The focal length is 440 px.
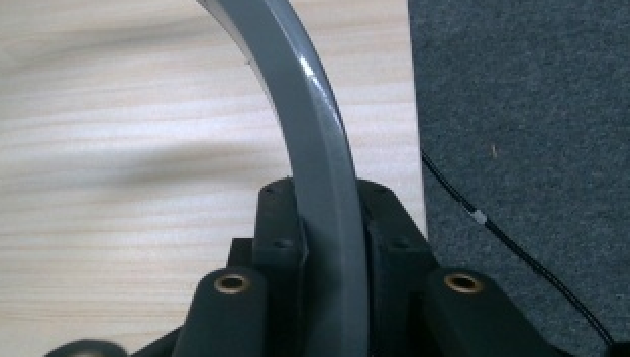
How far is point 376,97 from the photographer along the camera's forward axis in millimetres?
210

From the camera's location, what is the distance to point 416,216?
186 millimetres

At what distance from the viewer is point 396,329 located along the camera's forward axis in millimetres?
73

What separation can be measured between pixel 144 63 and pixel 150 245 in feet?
0.348

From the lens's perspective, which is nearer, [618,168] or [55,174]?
[55,174]

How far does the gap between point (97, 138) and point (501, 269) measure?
0.737 m

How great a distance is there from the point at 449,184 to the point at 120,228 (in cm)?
73.7

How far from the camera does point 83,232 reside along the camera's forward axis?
207 millimetres

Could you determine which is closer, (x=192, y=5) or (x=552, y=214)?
(x=192, y=5)

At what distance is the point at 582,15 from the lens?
3.069 feet

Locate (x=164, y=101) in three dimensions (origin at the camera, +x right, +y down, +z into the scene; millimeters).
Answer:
(-80, -41, 229)

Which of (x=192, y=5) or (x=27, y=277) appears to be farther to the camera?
(x=192, y=5)

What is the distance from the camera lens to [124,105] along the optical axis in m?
0.232

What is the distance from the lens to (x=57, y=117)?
9.28 inches

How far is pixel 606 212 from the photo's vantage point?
79.4cm

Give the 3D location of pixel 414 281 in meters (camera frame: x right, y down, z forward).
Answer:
(0.016, 0.017, 0.074)

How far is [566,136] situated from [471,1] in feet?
1.191
